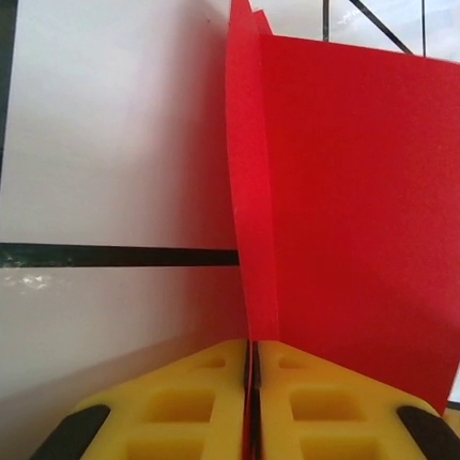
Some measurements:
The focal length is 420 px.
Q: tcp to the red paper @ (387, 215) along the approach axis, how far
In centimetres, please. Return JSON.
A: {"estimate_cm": 2.1}
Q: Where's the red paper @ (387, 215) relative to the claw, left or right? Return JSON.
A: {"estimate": "right"}
